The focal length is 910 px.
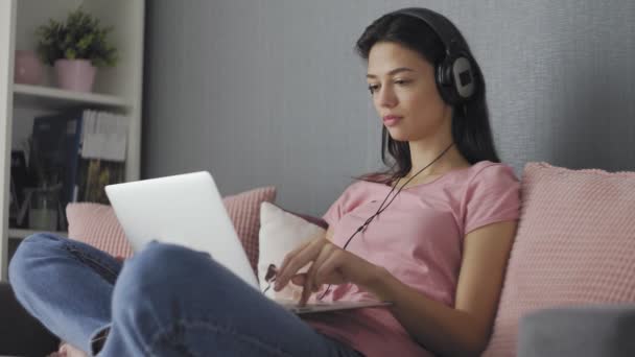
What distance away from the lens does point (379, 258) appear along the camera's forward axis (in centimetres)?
158

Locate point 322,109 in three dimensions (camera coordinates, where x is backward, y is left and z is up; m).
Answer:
(-2.33, -0.01, 0.18)

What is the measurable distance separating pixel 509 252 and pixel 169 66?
175 cm

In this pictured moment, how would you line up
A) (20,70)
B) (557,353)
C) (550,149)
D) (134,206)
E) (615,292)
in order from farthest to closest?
(20,70) → (550,149) → (134,206) → (615,292) → (557,353)

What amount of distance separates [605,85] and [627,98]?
0.06 metres

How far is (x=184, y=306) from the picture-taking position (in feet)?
3.24

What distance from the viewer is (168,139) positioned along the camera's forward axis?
291 cm

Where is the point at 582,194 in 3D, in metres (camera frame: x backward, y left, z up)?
(-1.37, -0.40, -0.02)

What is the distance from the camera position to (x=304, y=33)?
241 cm

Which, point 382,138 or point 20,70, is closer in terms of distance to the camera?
point 382,138

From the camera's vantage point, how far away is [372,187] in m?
1.81

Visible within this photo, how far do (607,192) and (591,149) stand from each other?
320 mm

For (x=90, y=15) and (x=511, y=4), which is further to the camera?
(x=90, y=15)

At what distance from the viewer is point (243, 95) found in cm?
261

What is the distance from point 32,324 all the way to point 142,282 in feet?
3.46

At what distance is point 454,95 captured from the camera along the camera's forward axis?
65.8 inches

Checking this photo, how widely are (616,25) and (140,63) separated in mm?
1752

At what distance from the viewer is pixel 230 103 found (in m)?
2.66

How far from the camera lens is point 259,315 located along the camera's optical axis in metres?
1.05

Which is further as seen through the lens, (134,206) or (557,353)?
(134,206)

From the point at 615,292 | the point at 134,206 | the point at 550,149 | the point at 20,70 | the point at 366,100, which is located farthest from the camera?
the point at 20,70

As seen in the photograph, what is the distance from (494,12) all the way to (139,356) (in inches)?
46.5

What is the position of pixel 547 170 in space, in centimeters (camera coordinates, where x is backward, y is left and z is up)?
(-150, -38, 1)
